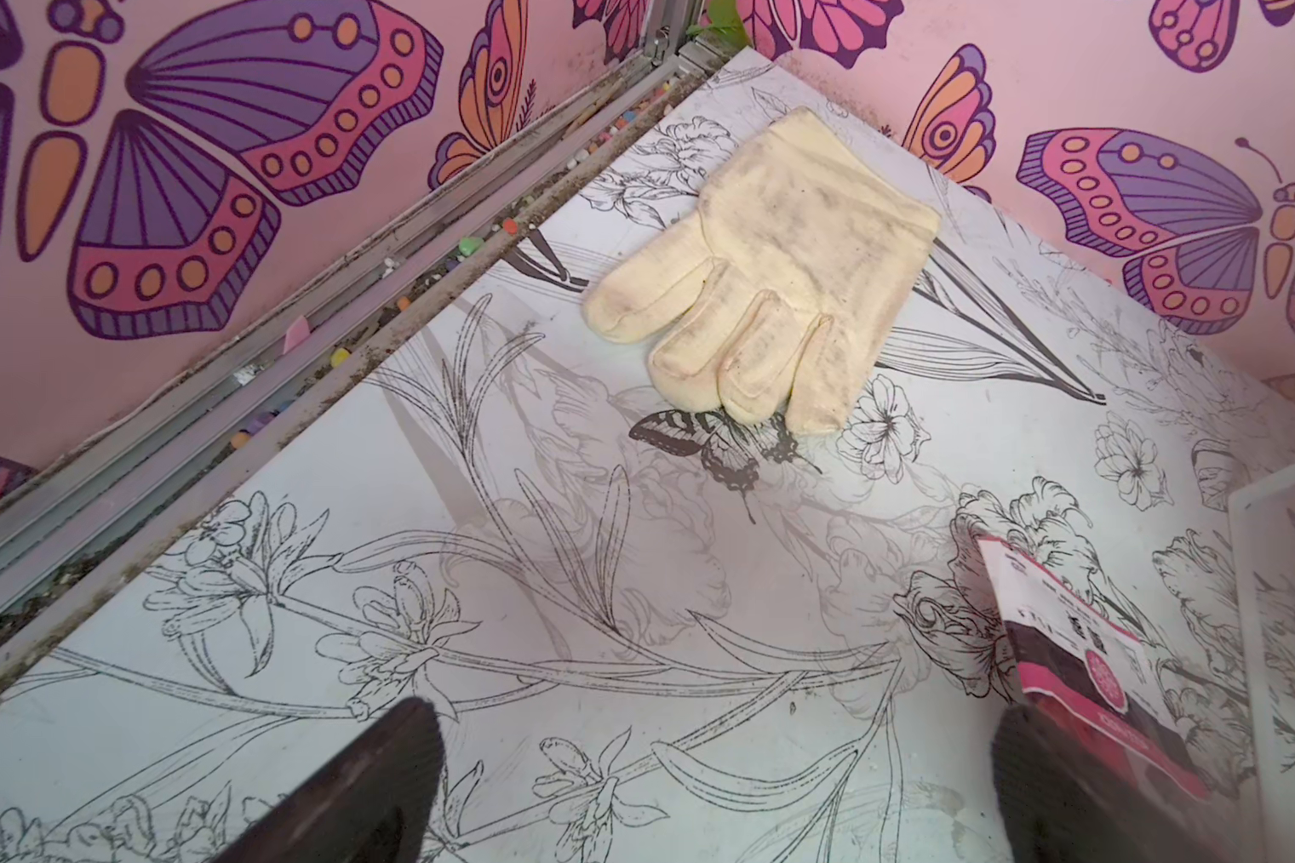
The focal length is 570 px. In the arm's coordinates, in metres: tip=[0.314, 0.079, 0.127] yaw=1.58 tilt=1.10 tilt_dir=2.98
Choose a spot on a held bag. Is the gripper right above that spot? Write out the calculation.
Held bag: pixel (1074, 642)
Going straight down, the gripper lands at: (610, 785)
Error right in the picture: about 0.191 m
Error up in the picture: about 0.050 m
Picture right, in the arm's axes = (cos(yaw), sin(yaw)) = (cos(1.58), sin(1.58)) = (-0.009, 1.000)
Picture up, in the arm's axes = (-sin(yaw), cos(yaw)) = (-1.000, -0.009)
Move = error right * picture right + error up * picture up = 0.191 * (-0.009, 1.000) + 0.050 * (-1.000, -0.009) = (-0.052, 0.191) m
Goal = tip + move = (0.314, 0.079) + (-0.052, 0.191) = (0.262, 0.270) m
Length of the move = sqrt((-0.052)^2 + 0.191^2) = 0.198 m
Lined up (within 0.02 m)? 0.198 >= 0.02, so no
